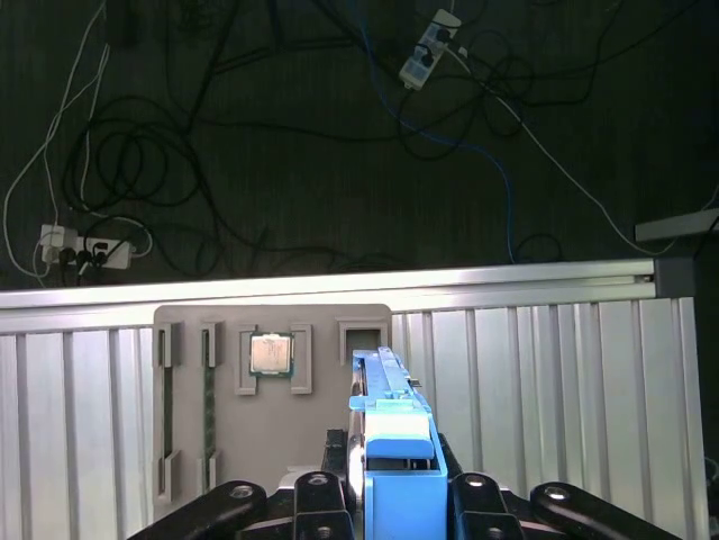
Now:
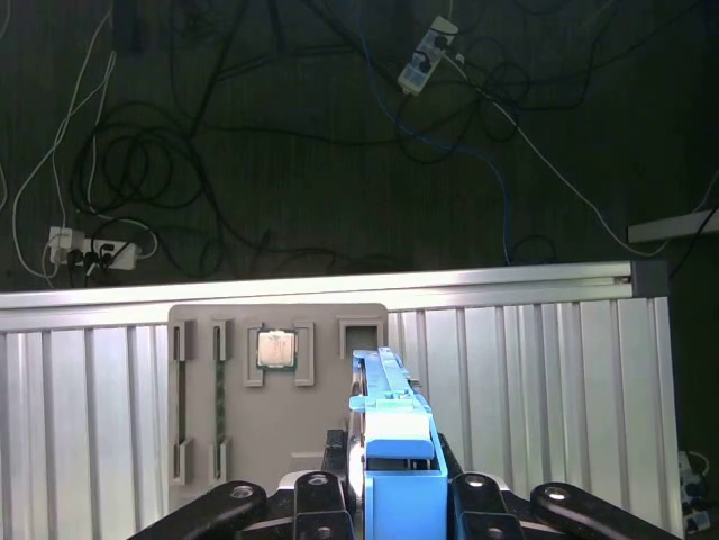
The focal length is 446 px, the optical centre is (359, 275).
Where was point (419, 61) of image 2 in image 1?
[421, 54]
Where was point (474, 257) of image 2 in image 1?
[478, 255]
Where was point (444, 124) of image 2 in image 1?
[446, 119]
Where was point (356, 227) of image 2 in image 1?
[357, 225]
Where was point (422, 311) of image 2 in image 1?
[429, 312]
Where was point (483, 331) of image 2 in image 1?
[495, 333]
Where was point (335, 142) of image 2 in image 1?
[335, 138]
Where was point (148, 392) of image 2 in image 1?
[132, 400]
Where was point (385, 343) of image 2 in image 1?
[388, 346]
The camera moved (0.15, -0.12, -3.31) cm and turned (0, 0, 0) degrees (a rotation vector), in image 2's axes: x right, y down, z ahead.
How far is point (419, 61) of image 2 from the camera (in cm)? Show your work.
In image 1: (421, 54)
Lens distortion: small
Corrected for the turn = (421, 54) rotated by (0, 0, 0) degrees = (421, 54)
Shift in y = 54 - 61 = -7 px, too small to triangulate
Estimated depth ~ 129.7 cm
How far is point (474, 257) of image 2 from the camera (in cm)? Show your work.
In image 1: (478, 255)
Lens distortion: small
Corrected for the turn = (478, 255) rotated by (0, 0, 0) degrees = (478, 255)
Shift in x = 478 - 474 = 4 px, too small to triangulate
Estimated depth ~ 129.0 cm
